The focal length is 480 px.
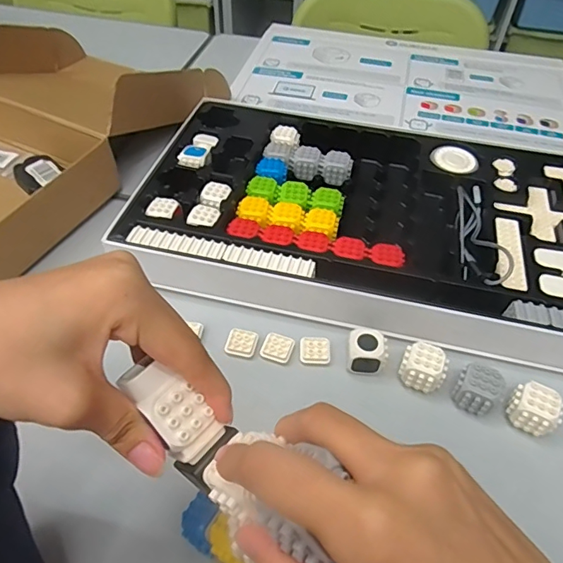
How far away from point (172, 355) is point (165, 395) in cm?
2.7

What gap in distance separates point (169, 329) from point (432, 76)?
74.2 centimetres

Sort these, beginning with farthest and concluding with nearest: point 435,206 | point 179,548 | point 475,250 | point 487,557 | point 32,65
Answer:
point 32,65 → point 435,206 → point 475,250 → point 179,548 → point 487,557

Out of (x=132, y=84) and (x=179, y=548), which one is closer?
(x=179, y=548)

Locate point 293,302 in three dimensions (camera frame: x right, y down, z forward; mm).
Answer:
(11, 20, 456)

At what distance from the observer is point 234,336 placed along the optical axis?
45.3cm

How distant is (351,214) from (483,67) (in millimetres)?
465

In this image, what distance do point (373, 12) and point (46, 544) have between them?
0.994 metres

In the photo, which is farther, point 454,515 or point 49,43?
point 49,43

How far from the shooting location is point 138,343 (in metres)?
0.202

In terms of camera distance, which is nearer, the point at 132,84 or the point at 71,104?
the point at 132,84

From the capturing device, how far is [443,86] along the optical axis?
764 mm

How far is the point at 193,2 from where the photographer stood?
1700mm

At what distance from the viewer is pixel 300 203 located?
0.529 meters

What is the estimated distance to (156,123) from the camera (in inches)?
23.45

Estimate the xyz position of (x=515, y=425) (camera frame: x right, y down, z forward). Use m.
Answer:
(0.196, 0.120, 0.400)

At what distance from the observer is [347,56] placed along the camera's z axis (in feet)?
2.714

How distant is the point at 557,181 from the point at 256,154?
352 millimetres

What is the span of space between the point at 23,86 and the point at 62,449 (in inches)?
23.15

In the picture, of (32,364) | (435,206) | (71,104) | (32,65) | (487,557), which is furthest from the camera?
(71,104)

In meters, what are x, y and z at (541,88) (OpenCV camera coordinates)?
(0.420, -0.313, 0.770)

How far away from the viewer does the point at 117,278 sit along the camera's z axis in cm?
19.4

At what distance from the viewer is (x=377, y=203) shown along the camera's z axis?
0.573m
